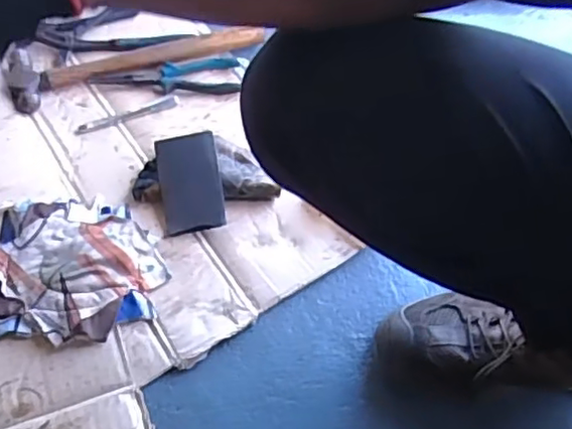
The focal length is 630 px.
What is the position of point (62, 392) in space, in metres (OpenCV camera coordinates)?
(-0.208, 0.166, 0.591)

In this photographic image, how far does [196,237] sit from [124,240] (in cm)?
7.8

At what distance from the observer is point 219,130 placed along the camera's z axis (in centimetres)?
81.8

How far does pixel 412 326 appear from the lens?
2.072ft

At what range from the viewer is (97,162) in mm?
773

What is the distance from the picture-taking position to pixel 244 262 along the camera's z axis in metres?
0.705

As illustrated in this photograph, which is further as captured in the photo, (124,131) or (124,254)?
(124,131)

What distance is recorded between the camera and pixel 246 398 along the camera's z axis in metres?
0.633

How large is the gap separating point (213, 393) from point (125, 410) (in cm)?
8.6

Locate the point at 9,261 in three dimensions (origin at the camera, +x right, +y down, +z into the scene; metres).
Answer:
(-0.285, 0.048, 0.654)

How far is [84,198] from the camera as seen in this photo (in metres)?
0.755

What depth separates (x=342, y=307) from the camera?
695 mm

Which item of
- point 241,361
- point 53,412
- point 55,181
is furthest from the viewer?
point 55,181

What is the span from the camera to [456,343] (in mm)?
621

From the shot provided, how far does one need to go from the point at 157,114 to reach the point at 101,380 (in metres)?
0.348

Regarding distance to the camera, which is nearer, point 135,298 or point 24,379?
point 24,379

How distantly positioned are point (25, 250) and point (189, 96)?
0.932 feet

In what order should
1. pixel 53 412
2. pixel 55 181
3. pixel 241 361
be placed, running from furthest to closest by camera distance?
pixel 55 181, pixel 241 361, pixel 53 412

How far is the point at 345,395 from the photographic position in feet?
2.123

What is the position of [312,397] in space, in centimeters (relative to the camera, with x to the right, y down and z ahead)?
(2.7, 18.7, 64.2)

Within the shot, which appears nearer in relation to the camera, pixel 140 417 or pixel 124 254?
pixel 140 417

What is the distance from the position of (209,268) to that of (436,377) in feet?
0.864

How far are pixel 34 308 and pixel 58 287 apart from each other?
3.1 cm
